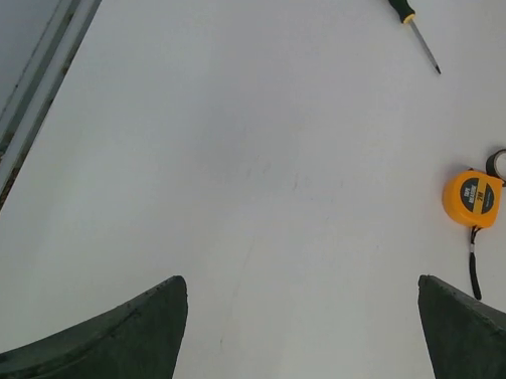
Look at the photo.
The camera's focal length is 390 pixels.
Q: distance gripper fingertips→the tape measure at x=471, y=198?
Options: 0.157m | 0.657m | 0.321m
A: 0.321m
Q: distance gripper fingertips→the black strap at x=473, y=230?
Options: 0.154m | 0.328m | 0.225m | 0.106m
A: 0.328m
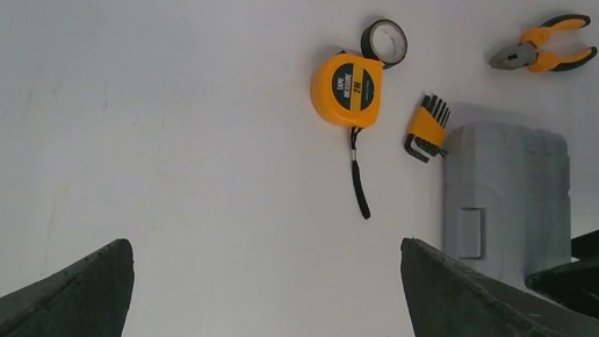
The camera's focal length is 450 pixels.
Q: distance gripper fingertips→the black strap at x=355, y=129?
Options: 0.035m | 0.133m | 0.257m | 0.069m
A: 0.257m
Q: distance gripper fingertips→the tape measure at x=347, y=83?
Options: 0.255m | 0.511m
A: 0.255m
